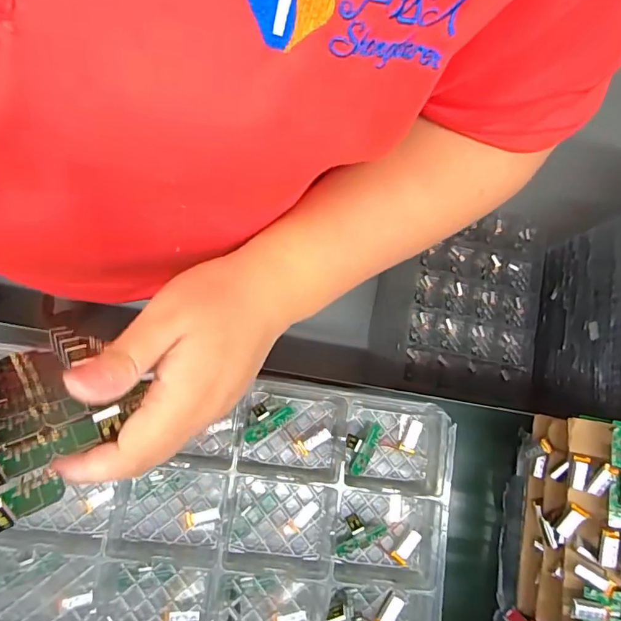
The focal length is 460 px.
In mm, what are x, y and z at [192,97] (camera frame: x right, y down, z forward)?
(-39, -71, 158)

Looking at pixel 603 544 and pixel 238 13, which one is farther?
pixel 603 544

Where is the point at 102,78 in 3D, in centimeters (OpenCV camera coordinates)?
(-6.7, -7.4, 15.2)

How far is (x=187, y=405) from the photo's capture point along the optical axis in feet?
0.664

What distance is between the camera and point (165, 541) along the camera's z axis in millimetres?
383

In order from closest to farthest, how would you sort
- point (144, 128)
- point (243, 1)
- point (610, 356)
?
point (243, 1), point (144, 128), point (610, 356)

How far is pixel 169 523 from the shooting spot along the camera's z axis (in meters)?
0.387

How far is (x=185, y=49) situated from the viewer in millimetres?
147

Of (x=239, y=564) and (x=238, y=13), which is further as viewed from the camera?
(x=239, y=564)

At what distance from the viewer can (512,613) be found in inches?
17.64

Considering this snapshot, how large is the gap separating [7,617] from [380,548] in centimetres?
30.9

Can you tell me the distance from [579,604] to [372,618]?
171mm

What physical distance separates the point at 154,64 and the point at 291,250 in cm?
11.1

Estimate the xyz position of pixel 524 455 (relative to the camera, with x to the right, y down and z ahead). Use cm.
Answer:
(22.7, 15.5, 48.8)

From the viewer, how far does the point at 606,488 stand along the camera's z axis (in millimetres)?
408

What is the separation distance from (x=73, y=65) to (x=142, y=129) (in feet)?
0.088

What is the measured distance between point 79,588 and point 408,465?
0.297m

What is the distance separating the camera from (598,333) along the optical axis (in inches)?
38.46

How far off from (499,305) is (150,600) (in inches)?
38.54

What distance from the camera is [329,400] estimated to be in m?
0.424

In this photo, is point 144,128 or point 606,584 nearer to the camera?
point 144,128

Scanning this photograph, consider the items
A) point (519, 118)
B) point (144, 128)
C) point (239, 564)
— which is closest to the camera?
point (144, 128)

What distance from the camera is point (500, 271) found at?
3.745ft
